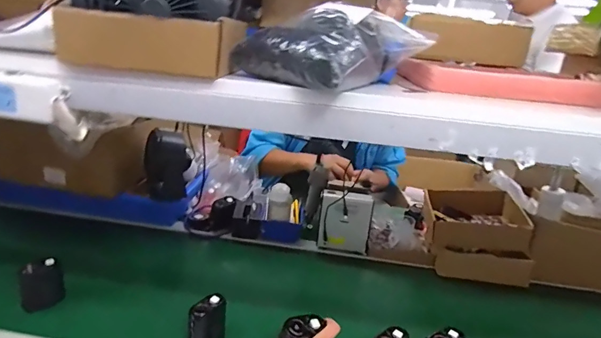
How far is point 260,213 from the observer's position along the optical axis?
38.06 inches

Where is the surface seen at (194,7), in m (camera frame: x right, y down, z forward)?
(-0.117, -0.179, 0.410)

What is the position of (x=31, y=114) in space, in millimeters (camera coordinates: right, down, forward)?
(-324, -66, 439)

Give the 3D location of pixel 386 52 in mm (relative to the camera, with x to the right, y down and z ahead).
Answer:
(119, -163, 531)

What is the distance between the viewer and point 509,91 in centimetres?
54.6

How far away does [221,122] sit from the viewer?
0.478 metres

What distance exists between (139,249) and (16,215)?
318mm

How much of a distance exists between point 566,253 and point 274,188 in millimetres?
752

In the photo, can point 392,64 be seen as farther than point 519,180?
No

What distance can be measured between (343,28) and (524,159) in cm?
26.4

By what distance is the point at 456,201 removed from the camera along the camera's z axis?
104.3 cm

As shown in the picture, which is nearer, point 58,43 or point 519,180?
point 58,43

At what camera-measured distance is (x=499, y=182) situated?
104.5 cm

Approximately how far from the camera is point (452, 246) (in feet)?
3.014

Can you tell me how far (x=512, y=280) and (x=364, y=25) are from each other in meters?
0.731

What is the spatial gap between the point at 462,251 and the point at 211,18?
0.781 metres

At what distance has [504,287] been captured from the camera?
947 mm

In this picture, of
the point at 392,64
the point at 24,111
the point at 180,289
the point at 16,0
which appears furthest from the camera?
the point at 180,289

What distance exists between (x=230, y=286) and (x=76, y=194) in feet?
1.448

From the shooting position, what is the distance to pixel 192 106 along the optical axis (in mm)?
461

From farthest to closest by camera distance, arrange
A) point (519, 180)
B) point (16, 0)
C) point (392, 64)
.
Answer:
point (519, 180) → point (16, 0) → point (392, 64)

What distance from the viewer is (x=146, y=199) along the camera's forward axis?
0.943m
